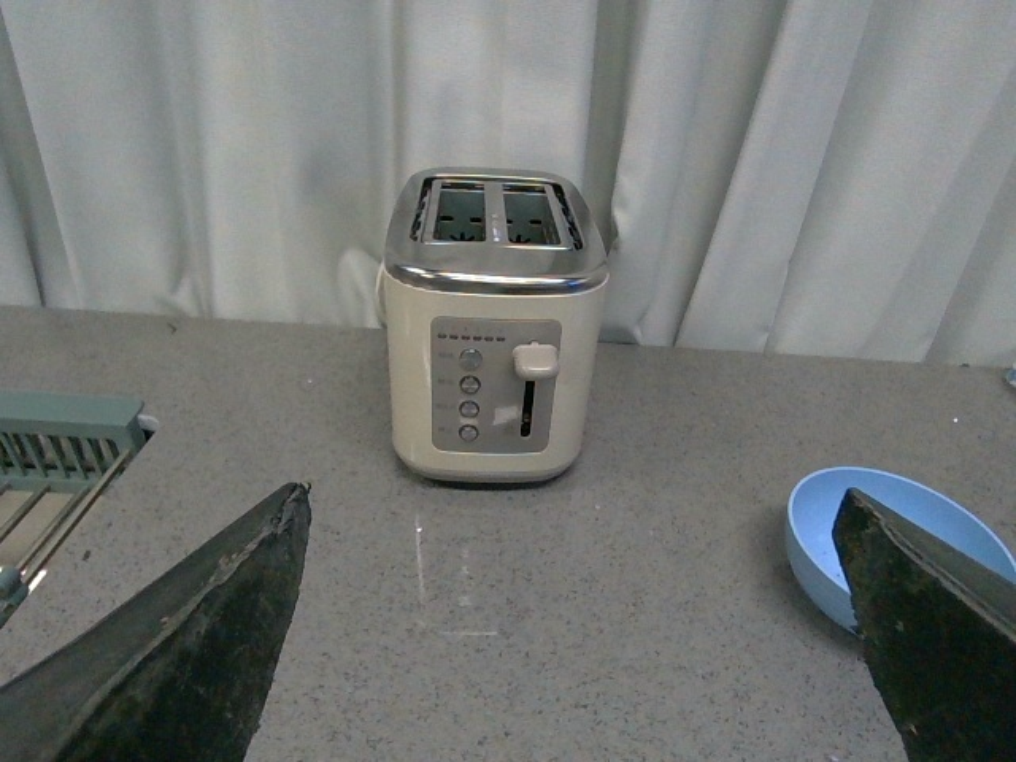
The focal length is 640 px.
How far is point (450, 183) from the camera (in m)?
0.55
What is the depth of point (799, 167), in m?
0.59
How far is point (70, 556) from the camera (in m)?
0.42
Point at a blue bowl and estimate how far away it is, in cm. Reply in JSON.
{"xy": [816, 499], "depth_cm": 44.8}
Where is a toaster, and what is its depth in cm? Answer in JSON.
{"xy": [492, 277], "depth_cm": 39.2}
